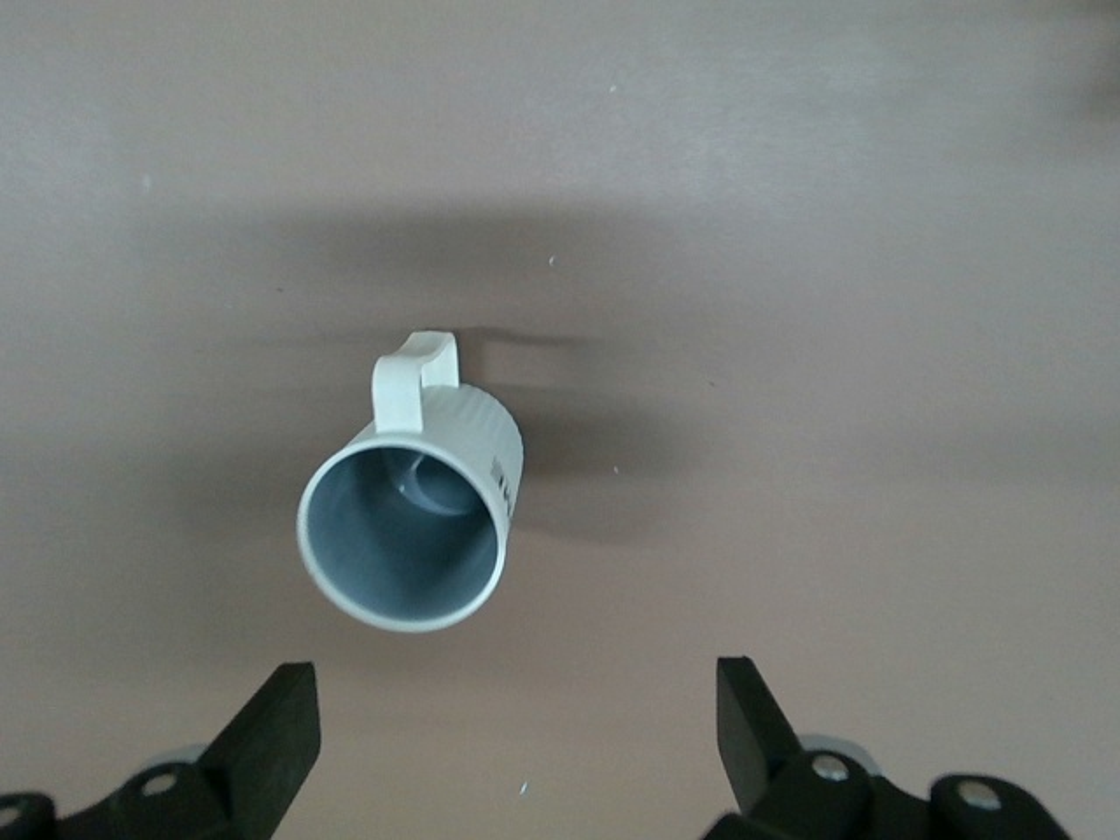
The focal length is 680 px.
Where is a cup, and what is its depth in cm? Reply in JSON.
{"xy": [419, 520], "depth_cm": 34.9}
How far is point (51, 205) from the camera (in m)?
0.321
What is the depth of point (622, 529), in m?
0.360
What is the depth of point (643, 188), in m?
0.302
